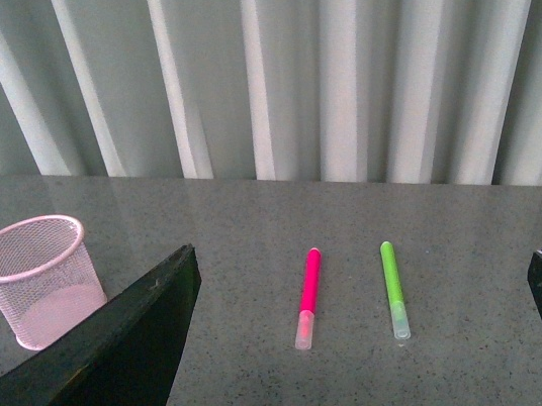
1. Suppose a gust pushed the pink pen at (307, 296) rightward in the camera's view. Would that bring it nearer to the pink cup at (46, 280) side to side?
no
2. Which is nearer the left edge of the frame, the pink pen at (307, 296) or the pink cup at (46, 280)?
the pink cup
